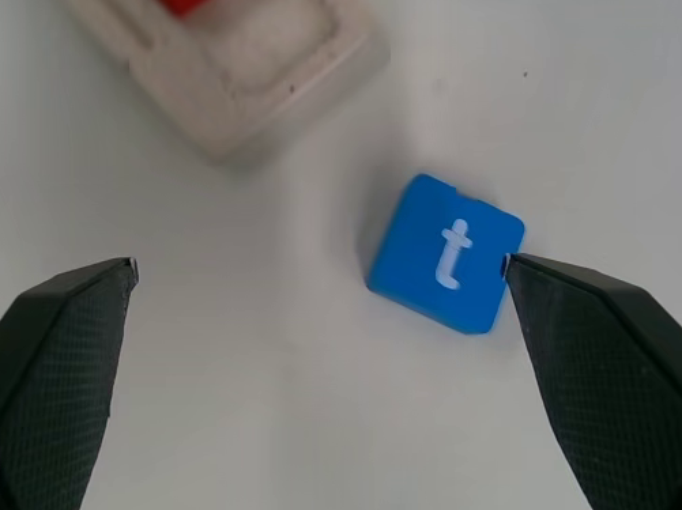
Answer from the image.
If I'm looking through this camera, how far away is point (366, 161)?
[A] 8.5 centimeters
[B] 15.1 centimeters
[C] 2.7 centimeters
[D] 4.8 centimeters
[B] 15.1 centimeters
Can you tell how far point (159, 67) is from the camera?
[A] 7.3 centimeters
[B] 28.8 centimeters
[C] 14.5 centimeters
[C] 14.5 centimeters
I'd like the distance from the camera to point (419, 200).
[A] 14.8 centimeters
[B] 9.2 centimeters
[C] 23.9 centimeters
[A] 14.8 centimeters
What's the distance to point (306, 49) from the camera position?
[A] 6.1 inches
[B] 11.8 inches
[A] 6.1 inches
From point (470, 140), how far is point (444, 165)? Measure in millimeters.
11 millimeters.
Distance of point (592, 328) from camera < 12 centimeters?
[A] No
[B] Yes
[B] Yes
